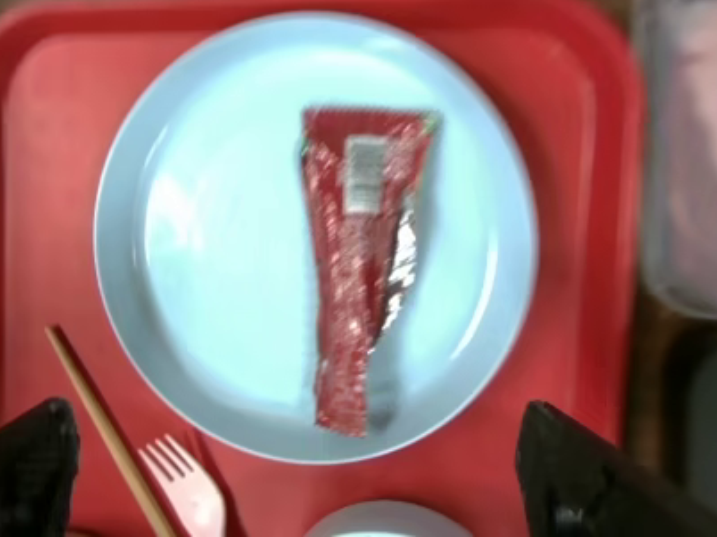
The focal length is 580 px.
> Suppose two copies of the plate near [204, 248] slid sideways at the same speed in opposite directions. Which way, right or left, is the one that exits the photo first going?
left
> If this photo were flipped horizontally, which side would the thin wooden stick near [120, 454] be on, left or right?
right
